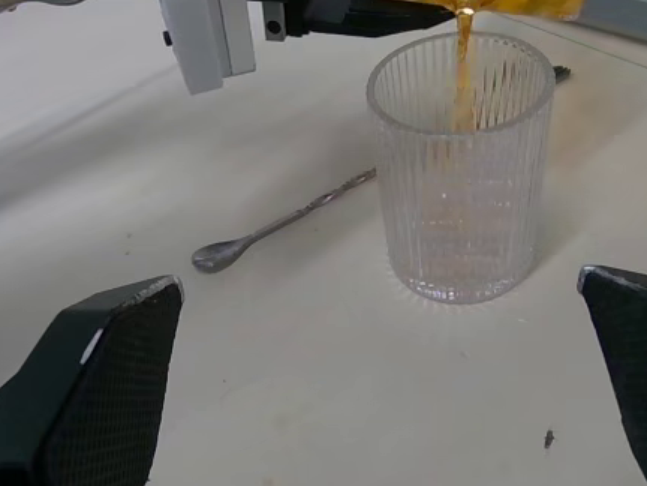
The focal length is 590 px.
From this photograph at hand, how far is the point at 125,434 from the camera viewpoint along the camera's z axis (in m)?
0.076

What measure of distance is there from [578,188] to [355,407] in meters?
0.161

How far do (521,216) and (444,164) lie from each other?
0.046 meters

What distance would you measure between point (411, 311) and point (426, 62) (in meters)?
0.106

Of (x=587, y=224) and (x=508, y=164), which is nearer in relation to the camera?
(x=508, y=164)

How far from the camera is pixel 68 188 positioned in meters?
0.358

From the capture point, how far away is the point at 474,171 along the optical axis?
8.00 inches

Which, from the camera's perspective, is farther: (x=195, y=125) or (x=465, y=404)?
(x=195, y=125)

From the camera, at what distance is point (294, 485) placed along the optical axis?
21.3 centimetres

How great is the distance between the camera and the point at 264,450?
0.733 ft

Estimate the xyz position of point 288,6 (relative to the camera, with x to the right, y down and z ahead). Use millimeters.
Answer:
(-16, -106, 265)

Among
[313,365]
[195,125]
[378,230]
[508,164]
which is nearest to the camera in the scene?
[508,164]

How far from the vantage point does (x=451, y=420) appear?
0.222 m

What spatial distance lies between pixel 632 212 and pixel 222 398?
209mm

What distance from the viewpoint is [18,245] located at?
0.328 m

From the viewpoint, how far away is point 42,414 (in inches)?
2.40

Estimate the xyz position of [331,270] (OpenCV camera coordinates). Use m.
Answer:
(0.004, 0.013, 0.284)

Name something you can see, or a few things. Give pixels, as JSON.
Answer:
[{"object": "ribbed glass", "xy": [462, 167]}]
